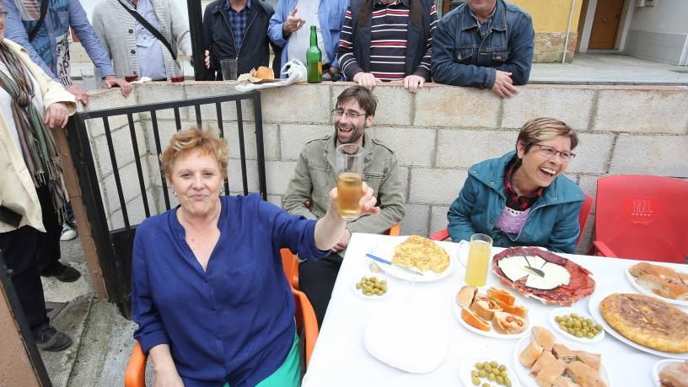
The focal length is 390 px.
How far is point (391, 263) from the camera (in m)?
1.753
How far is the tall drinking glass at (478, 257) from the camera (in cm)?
158.0
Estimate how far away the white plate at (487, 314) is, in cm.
134.8
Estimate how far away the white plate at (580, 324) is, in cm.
137.8
